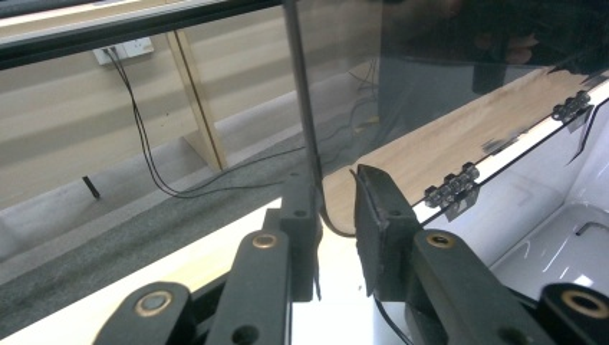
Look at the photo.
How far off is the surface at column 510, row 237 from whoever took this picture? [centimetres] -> About 20.2 cm from the camera.
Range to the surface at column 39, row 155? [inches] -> The camera is 39.9 in from the surface at column 39, row 155.
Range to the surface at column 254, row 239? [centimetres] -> It's roughly 7.1 cm from the lens.
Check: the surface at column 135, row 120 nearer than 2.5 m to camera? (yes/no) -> Yes.
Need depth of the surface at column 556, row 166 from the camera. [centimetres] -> About 18.7 cm.
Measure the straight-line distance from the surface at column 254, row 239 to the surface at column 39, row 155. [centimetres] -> roughly 127.8 cm
